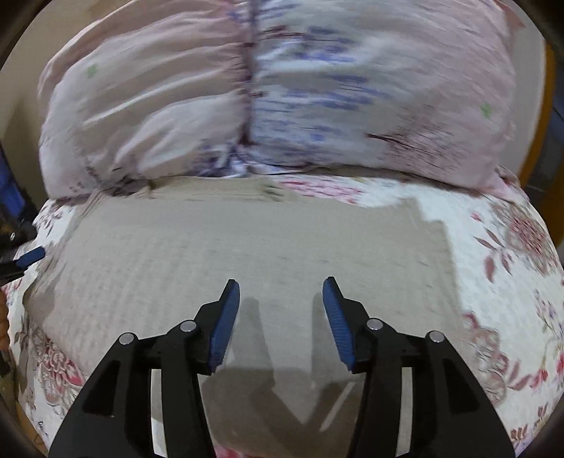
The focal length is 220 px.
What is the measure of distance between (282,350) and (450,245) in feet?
0.616

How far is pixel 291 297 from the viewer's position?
0.453ft

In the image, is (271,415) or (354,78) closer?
(271,415)

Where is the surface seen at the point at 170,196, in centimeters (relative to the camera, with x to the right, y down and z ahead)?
(-13.8, -4.2, 24.5)

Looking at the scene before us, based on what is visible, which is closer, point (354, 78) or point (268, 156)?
point (354, 78)

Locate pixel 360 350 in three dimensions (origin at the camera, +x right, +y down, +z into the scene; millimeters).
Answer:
(30, 45, 68)

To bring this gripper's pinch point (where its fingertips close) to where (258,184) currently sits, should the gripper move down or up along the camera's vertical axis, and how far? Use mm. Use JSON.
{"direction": "up", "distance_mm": 86}

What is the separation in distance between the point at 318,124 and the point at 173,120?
0.173 meters

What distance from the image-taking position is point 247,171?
0.856ft

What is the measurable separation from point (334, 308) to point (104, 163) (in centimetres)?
34.4

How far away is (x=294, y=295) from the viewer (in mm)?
139

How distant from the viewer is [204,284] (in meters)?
0.146

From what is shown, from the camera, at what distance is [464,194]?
0.754 ft

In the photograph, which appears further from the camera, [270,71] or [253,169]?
[253,169]

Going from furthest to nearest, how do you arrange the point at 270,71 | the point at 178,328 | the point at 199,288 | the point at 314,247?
the point at 270,71, the point at 314,247, the point at 199,288, the point at 178,328

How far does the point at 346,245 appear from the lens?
16.9 centimetres

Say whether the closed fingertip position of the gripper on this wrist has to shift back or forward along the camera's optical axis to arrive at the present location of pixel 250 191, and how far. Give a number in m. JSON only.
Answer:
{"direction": "forward", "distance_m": 0.110}

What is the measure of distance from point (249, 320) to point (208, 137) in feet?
0.690

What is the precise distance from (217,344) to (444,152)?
0.976ft

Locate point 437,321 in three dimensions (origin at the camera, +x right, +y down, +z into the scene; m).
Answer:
(0.114, 0.067, 0.116)

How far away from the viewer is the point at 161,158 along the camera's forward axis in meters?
0.234

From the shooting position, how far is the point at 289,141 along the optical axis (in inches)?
9.55

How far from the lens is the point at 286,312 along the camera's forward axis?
0.131m

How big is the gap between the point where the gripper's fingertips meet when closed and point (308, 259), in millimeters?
39

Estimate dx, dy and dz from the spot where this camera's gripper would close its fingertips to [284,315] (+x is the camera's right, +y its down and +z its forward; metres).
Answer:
(0.001, 0.018, 0.000)

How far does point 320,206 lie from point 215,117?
16.4 centimetres

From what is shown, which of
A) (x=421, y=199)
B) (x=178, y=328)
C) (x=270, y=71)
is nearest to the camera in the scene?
(x=178, y=328)
